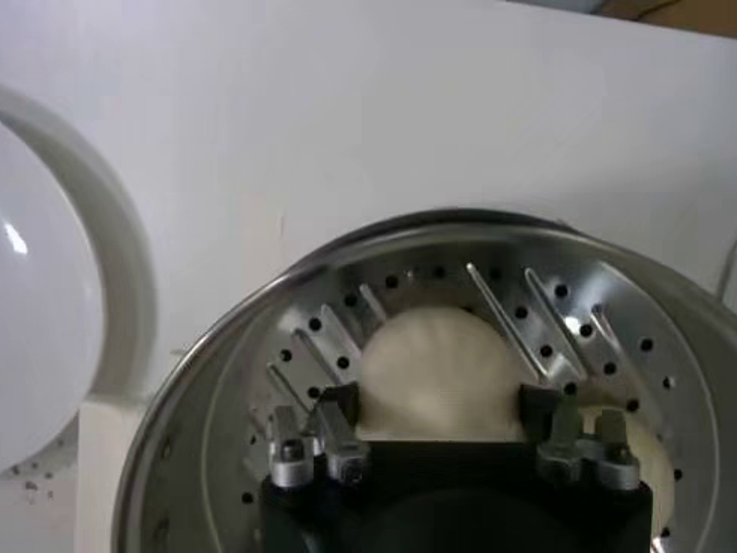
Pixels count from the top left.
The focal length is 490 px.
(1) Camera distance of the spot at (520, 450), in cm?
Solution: The camera is separated from the spot at (520, 450) by 16 cm.
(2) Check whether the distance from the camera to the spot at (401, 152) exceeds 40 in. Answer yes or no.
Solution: No
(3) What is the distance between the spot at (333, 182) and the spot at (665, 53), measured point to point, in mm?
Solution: Between the spot at (333, 182) and the spot at (665, 53), the distance is 269 mm.
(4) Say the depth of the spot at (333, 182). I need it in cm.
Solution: The distance from the camera to the spot at (333, 182) is 39 cm.
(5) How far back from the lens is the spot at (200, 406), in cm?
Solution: The distance between the lens and the spot at (200, 406) is 24 cm.
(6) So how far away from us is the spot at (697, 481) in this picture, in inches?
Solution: The spot at (697, 481) is at a depth of 10 in.
